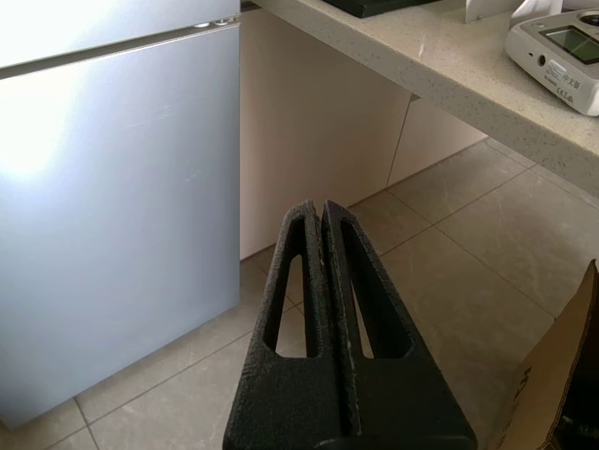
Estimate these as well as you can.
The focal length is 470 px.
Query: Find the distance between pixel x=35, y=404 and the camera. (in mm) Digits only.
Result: 982
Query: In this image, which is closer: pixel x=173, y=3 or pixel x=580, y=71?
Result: pixel x=580, y=71
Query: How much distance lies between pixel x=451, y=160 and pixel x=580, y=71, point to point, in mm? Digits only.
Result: 1350
